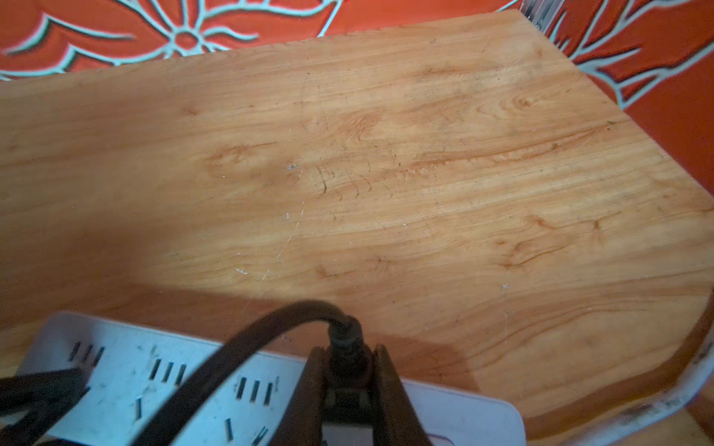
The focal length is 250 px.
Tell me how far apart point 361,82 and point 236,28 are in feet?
0.57

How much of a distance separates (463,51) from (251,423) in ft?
1.17

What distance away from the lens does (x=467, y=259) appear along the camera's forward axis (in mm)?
170

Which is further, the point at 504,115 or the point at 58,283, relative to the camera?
the point at 504,115

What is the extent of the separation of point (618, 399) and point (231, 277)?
0.754ft

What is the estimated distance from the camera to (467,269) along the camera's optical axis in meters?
0.17

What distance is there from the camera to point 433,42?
292mm

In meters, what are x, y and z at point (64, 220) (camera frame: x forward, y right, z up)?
(0.186, -0.213, -0.002)

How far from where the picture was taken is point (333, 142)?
22.1 cm

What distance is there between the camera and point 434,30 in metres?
0.30

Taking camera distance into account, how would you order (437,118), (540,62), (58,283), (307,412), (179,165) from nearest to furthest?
(307,412) → (58,283) → (179,165) → (437,118) → (540,62)

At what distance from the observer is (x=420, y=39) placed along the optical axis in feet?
0.97

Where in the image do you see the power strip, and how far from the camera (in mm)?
[126, 378], 117 mm

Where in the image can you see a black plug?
(344, 360)

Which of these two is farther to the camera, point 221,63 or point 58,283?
point 221,63

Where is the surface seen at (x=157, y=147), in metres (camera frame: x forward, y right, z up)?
(0.220, -0.169, 0.057)

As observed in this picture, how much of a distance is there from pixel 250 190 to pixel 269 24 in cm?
23.0

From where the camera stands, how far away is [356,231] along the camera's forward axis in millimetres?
180

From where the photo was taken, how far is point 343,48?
289 mm
